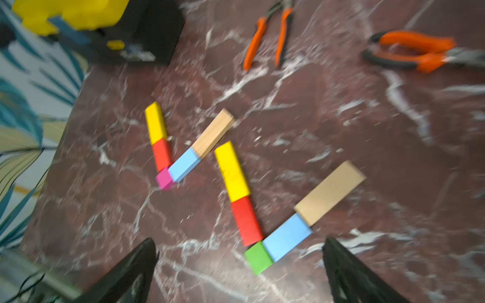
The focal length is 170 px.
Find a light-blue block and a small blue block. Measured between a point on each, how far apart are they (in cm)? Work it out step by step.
Light-blue block: pixel (293, 230), depth ≈ 22.8 cm
Small blue block: pixel (189, 160), depth ≈ 31.4 cm
Difference in the image plane ≈ 18.4 cm
Depth difference = 31.4 − 22.8 = 8.6 cm
Total distance = √(difference in the image plane² + depth difference²) = √(18.4² + 8.6²) = 20.3 cm
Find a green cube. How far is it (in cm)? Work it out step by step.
Position in the image: (258, 258)
Edges: (249, 263), (267, 253)
Size in pixels = √((267 − 249)² + (263 − 253)²) = 21 px
Physical size ≈ 3.0 cm
Distance from the camera = focal length × physical size / size in pixels = 170 × 3.0 / 21 = 24.3 cm
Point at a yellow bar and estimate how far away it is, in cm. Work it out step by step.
Position in the image: (235, 180)
Edges: (221, 146), (241, 198)
Size in pixels = √((241 − 221)² + (198 − 146)²) = 56 px
Physical size ≈ 9.0 cm
Distance from the camera = focal length × physical size / size in pixels = 170 × 9.0 / 56 = 27.3 cm
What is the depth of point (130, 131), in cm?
41.4
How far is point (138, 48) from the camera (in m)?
0.38
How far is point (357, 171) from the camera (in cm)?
23.3
